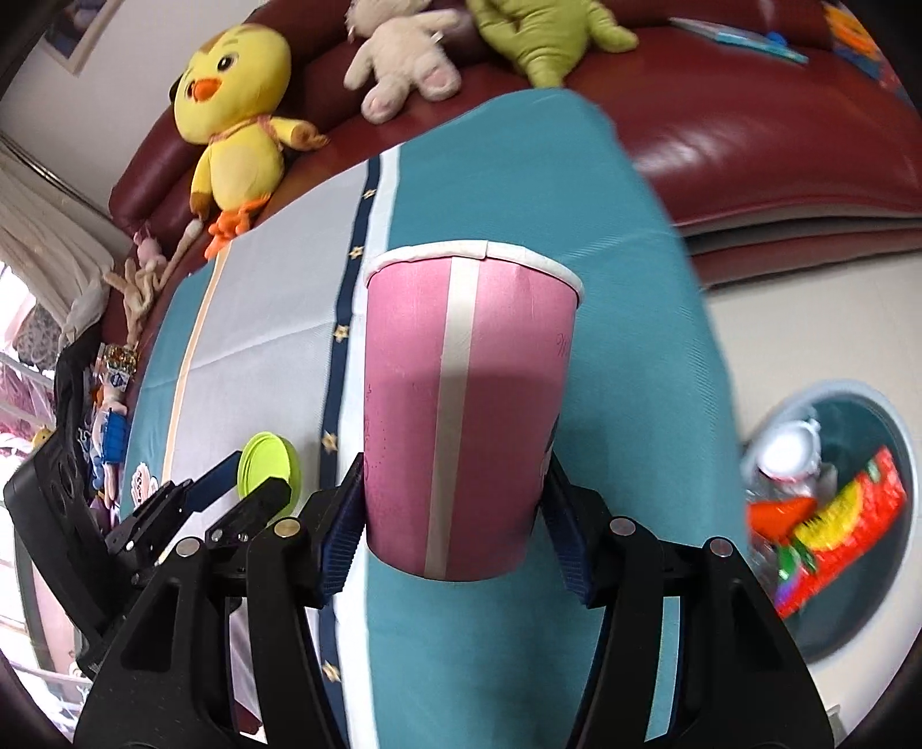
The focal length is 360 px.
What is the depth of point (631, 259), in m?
0.186
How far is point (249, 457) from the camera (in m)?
0.185
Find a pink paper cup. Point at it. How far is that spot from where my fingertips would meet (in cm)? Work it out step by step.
Where the fingertips would meet: pixel (458, 469), depth: about 12.9 cm
Pink paper cup: pixel (467, 404), depth: about 8.1 cm
Forward = object depth - fingertip depth = 8.1 - 12.9 = -4.8 cm
Right of the fingertips: about 0.2 cm
Down from the fingertips: about -2.9 cm
Distance = sqrt(forward^2 + right^2 + down^2) = sqrt((-4.8)^2 + 0.2^2 + (-2.9)^2) = 5.6 cm
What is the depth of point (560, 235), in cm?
21.8
